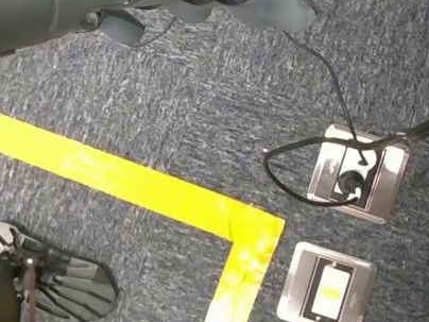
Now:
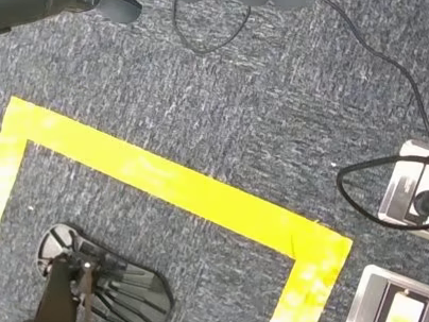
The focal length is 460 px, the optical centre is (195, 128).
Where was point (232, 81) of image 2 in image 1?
[167, 74]
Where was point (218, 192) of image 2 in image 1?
[157, 182]
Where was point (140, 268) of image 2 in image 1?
[84, 260]
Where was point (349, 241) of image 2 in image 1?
[282, 221]
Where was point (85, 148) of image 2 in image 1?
[23, 145]
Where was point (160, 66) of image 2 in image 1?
[96, 61]
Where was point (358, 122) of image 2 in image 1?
[286, 110]
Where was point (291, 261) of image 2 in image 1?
[229, 244]
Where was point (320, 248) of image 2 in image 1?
[255, 229]
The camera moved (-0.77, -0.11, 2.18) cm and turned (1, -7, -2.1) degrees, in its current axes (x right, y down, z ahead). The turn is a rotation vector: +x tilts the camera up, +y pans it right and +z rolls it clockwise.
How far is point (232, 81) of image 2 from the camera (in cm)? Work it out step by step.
In image 1: (167, 74)
Lens distortion: small
Corrected for the turn = (167, 74) rotated by (-1, 7, 2.1) degrees = (225, 82)
Parallax in x = 225 − 232 = -7 px, too small to triangulate
Depth by eye ≈ 62.8 cm
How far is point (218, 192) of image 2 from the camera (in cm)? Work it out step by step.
In image 1: (157, 182)
Lens distortion: small
Corrected for the turn = (157, 182) rotated by (-1, 7, 2.1) degrees = (211, 190)
Parallax in x = 211 − 218 = -7 px, too small to triangulate
Depth by eye ≈ 62.9 cm
